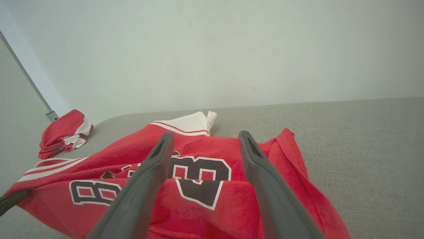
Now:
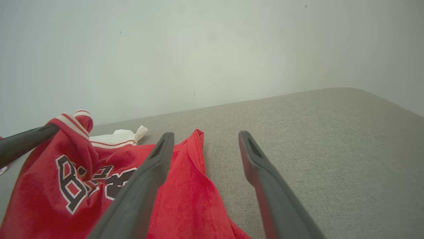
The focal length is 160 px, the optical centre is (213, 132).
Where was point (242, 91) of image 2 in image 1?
[313, 90]
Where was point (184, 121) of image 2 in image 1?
[252, 118]
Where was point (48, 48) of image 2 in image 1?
[124, 37]
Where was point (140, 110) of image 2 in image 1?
[197, 102]
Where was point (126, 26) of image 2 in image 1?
[197, 16]
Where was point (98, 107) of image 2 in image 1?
[160, 95]
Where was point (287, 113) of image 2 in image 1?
[388, 123]
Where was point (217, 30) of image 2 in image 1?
[295, 20]
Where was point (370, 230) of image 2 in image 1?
out of view
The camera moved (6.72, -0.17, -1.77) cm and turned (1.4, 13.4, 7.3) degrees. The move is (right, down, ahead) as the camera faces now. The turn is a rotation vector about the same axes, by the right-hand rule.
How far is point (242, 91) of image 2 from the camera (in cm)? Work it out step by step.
Same point in image 1: (313, 90)
Lens distortion: small
Without the rotation = (313, 90) rotated by (-1.4, -13.4, -7.3) degrees = (262, 89)
Shift in x = 262 − 242 = 20 px
Pixels from centre = 262 − 213 = 49 px
Depth = (focal length × move right − pixels from centre × move ahead) / shift = (160 × 6.72 − 49 × (-1.77)) / 20 = (1075.2 − (-86.73)) / 20 = 1161.93 / 20 = 58.1 cm
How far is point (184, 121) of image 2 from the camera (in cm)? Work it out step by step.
Same point in image 1: (252, 118)
Lens distortion: small
Without the rotation = (252, 118) rotated by (-1.4, -13.4, -7.3) degrees = (212, 120)
Shift in x = 212 − 184 = 28 px
Pixels from centre = 212 − 213 = -1 px
Depth = (focal length × move right − pixels from centre × move ahead) / shift = (160 × 6.72 − (-1) × (-1.77)) / 28 = (1075.2 − 1.77) / 28 = 1073.43 / 28 = 38.3 cm
